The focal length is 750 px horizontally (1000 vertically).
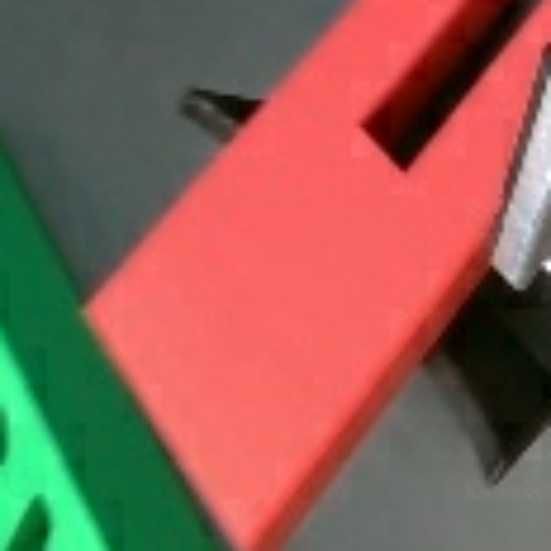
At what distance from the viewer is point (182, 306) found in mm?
186

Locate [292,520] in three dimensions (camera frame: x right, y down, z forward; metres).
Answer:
(0.004, 0.043, 0.177)

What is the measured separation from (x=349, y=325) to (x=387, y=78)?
0.177 ft

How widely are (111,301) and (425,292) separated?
0.255 feet

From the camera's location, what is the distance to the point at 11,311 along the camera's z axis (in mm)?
329

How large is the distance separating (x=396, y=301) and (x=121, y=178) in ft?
0.643

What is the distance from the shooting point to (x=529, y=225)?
0.123m

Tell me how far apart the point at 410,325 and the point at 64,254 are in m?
0.233

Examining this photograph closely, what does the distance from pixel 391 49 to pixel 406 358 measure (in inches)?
2.54

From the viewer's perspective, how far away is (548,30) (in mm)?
196

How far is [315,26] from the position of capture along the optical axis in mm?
282

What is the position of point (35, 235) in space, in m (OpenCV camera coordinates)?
(-0.117, -0.015, 0.367)

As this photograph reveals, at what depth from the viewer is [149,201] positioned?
1.095 feet

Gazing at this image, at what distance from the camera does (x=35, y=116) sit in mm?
374

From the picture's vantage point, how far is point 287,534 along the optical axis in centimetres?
18.0

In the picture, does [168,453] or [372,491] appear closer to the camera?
[372,491]

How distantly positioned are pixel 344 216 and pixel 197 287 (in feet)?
0.129

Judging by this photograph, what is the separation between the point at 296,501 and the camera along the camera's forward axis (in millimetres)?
174

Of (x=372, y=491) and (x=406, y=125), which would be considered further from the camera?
(x=372, y=491)

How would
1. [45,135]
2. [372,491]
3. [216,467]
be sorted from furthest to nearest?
[45,135] → [372,491] → [216,467]

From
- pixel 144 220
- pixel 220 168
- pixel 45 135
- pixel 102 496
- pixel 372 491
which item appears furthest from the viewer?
pixel 45 135

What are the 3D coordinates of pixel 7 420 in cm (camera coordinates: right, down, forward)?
(-12.1, 4.9, 34.4)

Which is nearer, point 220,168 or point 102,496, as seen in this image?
point 220,168
